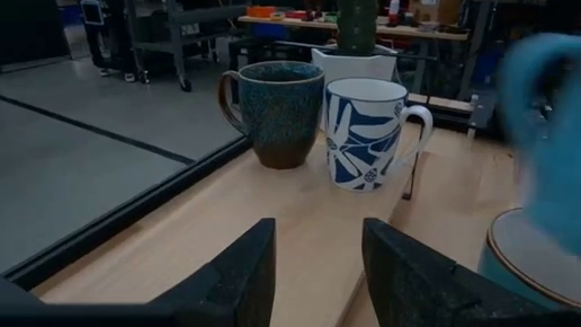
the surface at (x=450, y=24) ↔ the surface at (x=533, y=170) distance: 2.83m
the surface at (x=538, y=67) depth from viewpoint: 0.16m
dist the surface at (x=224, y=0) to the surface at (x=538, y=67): 3.96m
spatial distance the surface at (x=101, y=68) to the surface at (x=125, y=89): 0.73m
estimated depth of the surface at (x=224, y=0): 3.71m
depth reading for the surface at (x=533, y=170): 0.17m
